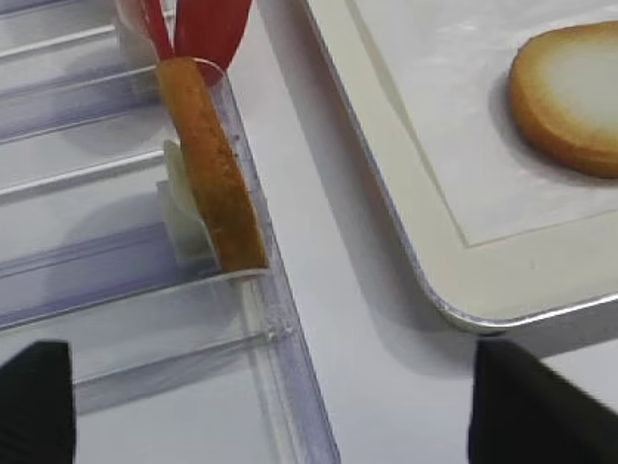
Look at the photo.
| the tray at (537, 275) fingertip range (centimetres) | 23.8 |
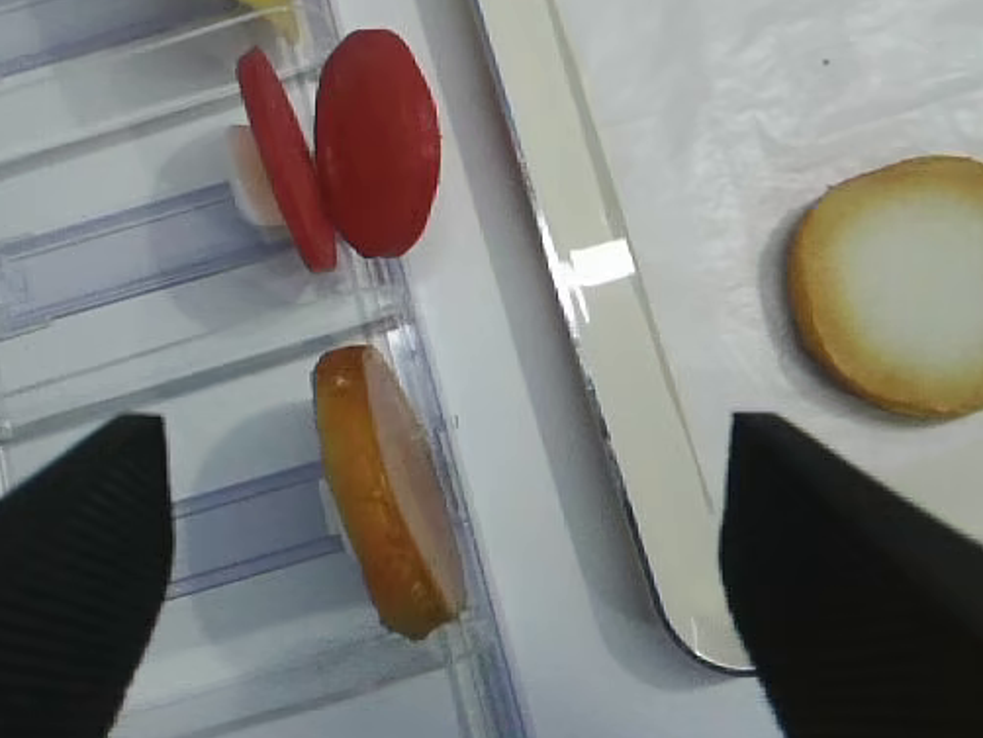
| the tray at (44, 265) fingertip range (centimetres) | 32.3 |
